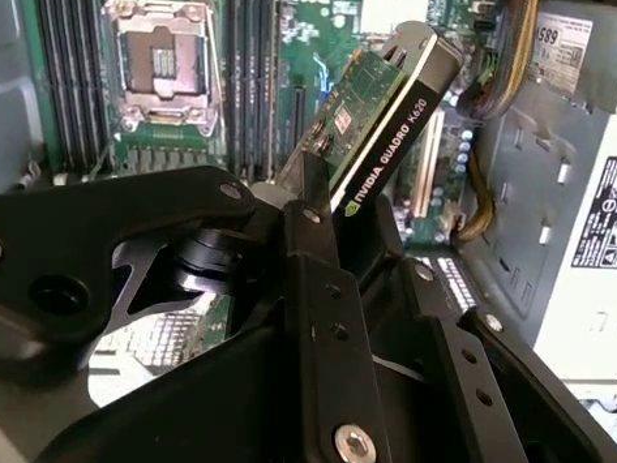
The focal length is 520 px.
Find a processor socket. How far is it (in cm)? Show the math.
Location: (170, 82)
Endpoints: (118, 62), (216, 53)
Size in the image = sqrt((216 - 118)^2 + (62 - 53)^2) = 98 px
Actual size: about 6.8 cm
Depth = focal length * actual size / size in the image = 520 * 6.8 / 98 = 36.1 cm
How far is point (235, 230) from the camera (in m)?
0.108
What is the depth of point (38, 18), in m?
0.339
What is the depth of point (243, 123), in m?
0.379
